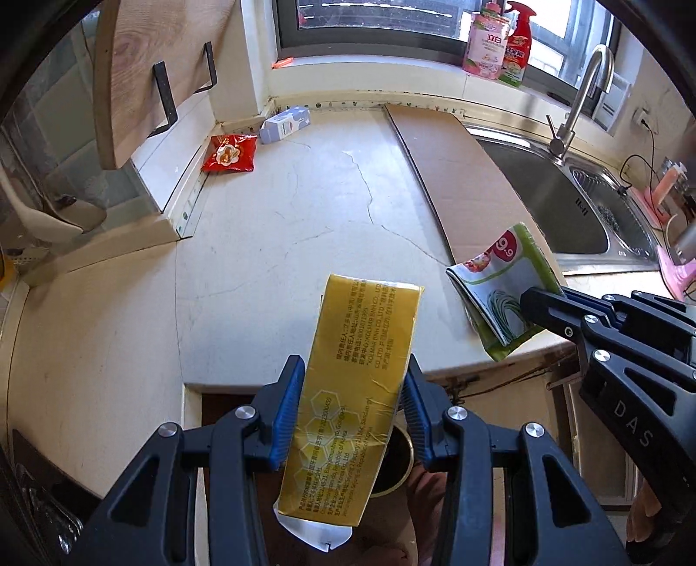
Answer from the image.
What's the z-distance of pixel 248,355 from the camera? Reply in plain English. I'd estimate 23.9 cm.
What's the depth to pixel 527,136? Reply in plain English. I'd estimate 50.2 cm.
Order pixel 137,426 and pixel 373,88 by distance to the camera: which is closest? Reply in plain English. Pixel 137,426, by the look of it.
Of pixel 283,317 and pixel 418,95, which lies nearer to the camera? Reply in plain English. Pixel 283,317, it seems.
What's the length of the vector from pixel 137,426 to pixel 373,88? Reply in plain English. It comes to 70.8 cm.
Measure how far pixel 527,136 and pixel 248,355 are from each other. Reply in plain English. Around 78.2 cm, point to point.
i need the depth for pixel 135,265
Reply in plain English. Roughly 29.0 cm from the viewpoint.
